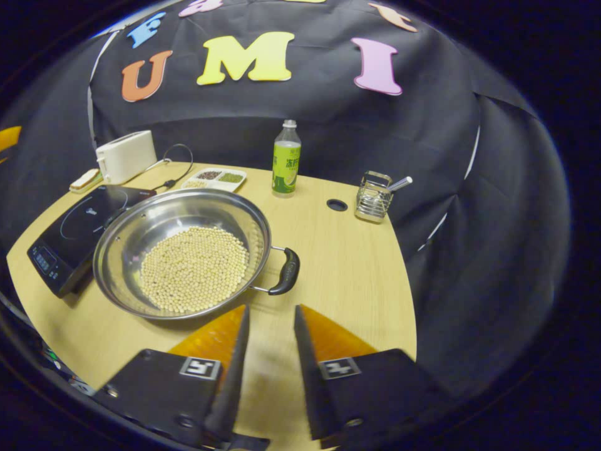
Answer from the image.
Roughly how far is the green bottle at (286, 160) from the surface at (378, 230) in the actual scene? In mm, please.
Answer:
about 282 mm
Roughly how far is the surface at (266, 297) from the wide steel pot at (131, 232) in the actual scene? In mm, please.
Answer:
about 261 mm
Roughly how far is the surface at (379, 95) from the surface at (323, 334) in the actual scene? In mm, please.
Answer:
about 761 mm
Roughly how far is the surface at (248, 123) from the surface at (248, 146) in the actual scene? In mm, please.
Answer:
about 105 mm
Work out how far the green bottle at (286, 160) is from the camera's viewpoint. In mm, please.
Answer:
about 442 mm
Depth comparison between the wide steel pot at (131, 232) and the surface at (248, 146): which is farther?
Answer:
the surface at (248, 146)
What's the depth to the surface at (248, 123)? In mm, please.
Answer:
about 618 mm
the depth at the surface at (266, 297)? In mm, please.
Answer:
about 274 mm
